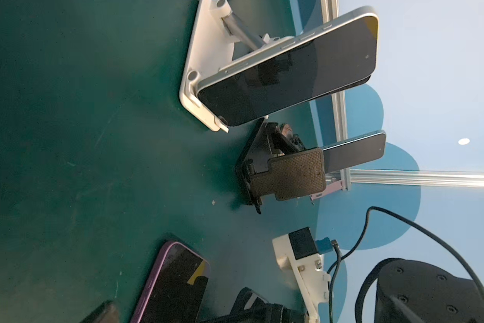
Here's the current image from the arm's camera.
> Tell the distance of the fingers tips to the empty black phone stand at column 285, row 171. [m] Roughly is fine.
0.22 m.
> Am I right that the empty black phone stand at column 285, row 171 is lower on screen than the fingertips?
No.
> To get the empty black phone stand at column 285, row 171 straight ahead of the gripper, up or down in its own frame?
Down.
